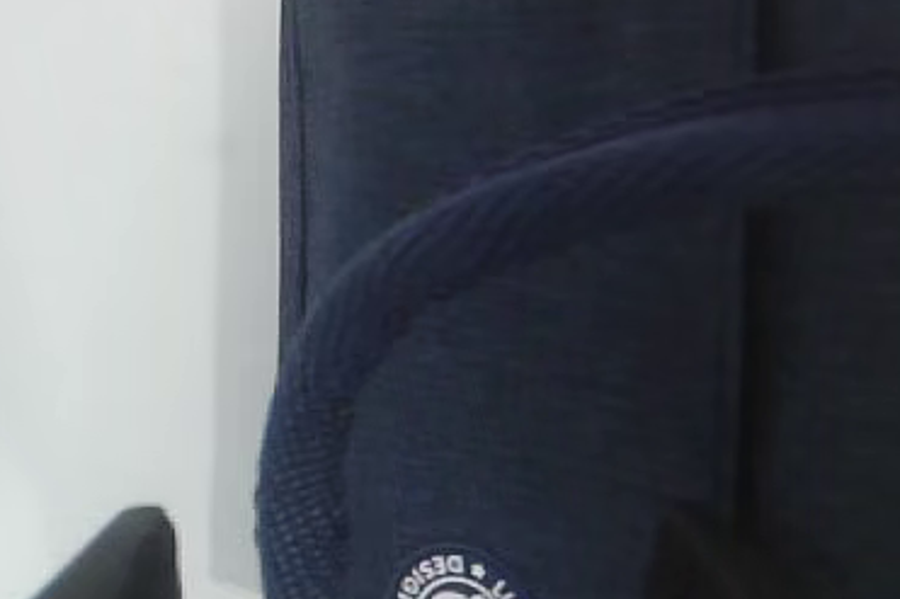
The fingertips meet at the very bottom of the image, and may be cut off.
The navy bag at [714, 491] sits 3.2 centimeters from the gripper's fingertips.
